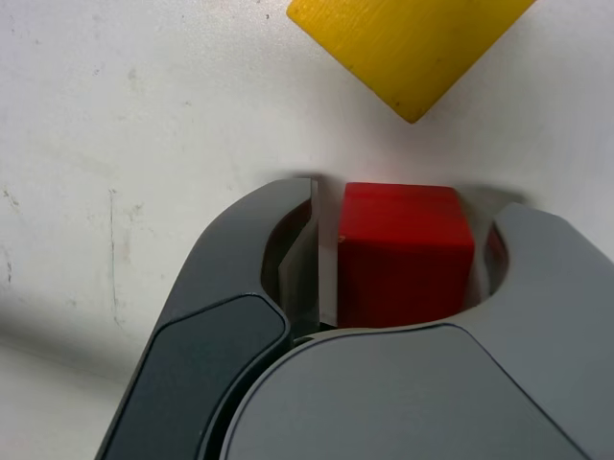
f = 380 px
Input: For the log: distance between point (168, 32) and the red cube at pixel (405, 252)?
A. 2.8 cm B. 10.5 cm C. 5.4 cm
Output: B.
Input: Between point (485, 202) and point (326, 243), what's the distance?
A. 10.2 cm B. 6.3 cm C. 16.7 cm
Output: B.
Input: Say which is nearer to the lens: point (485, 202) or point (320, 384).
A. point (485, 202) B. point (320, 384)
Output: B.
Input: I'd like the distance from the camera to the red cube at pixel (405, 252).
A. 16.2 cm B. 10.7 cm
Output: B.
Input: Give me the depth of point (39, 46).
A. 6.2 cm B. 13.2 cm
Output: B.
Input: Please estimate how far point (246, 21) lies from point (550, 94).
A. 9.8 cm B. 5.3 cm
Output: A.
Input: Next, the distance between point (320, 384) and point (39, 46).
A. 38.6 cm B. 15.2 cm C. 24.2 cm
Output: B.
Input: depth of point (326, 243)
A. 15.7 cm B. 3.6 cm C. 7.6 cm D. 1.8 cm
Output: A.
